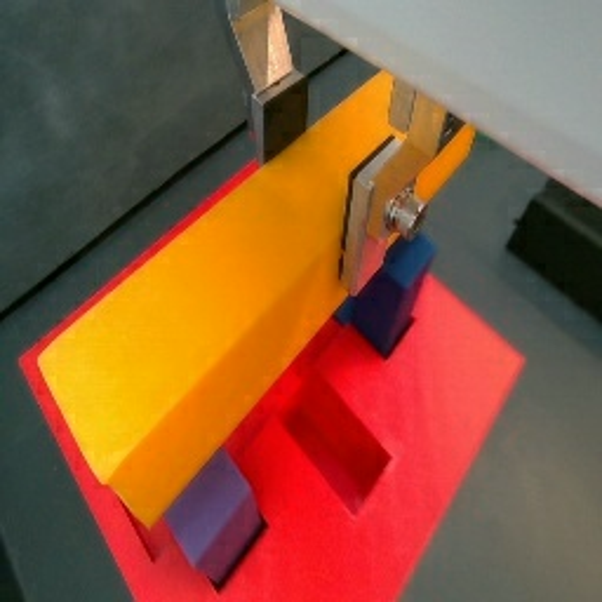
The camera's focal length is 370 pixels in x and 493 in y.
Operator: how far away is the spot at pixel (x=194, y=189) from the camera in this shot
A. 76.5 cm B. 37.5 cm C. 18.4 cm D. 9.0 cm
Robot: B.
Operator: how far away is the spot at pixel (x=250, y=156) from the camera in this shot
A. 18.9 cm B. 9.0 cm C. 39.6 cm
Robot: C.
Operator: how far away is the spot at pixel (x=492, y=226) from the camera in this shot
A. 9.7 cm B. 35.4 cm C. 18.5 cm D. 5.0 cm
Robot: B.
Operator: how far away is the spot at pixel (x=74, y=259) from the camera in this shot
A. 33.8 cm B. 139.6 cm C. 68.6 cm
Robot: A.
